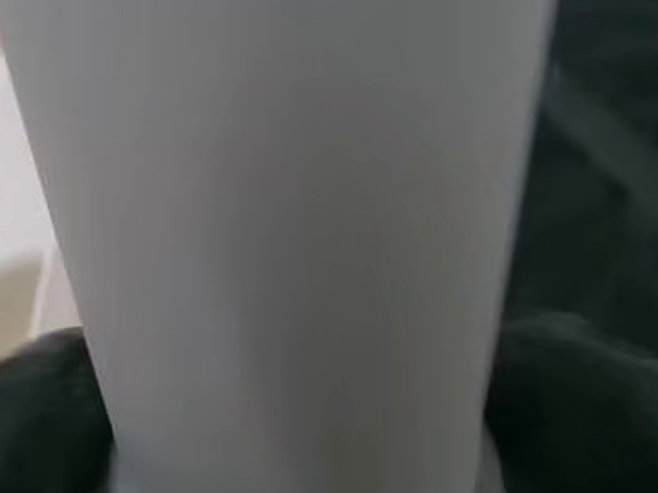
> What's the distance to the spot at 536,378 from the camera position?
About 7.3 cm
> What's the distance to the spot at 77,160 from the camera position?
About 5.2 cm
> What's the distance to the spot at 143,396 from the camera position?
About 6.2 cm
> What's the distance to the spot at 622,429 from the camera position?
About 6.6 cm
